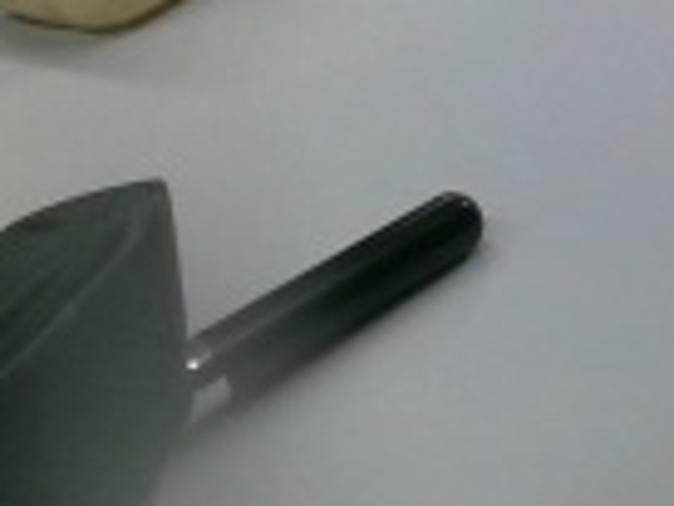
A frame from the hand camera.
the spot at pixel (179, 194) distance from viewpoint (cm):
33.7
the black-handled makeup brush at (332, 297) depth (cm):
26.0
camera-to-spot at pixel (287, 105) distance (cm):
36.9
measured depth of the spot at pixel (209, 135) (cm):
36.3
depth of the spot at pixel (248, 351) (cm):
25.1
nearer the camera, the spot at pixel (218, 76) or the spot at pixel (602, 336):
spot at pixel (602, 336)
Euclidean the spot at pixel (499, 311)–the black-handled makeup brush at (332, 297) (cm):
4.0
